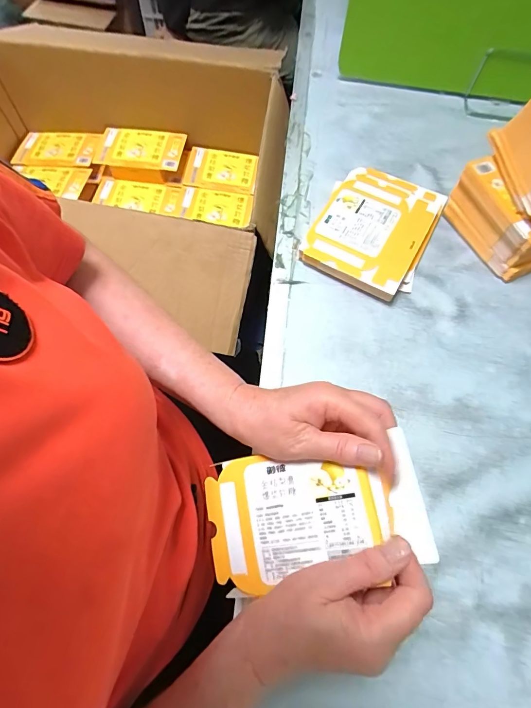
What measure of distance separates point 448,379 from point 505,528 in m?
0.167

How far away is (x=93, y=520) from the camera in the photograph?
18.5 centimetres

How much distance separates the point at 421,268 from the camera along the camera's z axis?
52.2 centimetres

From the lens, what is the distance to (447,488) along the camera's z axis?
410mm

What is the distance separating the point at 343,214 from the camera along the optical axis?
52.7 cm

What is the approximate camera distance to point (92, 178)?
810 millimetres

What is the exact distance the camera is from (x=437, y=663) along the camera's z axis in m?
0.345

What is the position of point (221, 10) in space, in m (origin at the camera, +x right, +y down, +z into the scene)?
(-0.101, -0.798, 0.883)

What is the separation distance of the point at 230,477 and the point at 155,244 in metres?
0.342

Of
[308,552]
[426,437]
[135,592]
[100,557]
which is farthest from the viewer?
[426,437]

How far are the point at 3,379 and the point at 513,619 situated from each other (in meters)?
0.466

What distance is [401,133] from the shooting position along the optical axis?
0.632 metres

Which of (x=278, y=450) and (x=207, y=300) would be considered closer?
(x=278, y=450)

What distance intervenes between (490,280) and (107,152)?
74.3 cm

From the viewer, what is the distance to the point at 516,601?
1.201 feet

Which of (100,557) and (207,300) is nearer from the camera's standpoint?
(100,557)

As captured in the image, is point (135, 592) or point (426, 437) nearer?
point (135, 592)

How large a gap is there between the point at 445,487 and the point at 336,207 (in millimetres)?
382

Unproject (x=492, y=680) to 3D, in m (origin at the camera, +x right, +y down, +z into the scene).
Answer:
(0.203, 0.292, 0.340)

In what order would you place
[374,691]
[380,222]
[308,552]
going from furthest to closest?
1. [380,222]
2. [374,691]
3. [308,552]

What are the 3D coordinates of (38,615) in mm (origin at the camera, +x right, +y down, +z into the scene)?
(-93, 107, 155)

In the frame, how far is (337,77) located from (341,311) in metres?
0.483

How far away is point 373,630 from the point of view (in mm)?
234
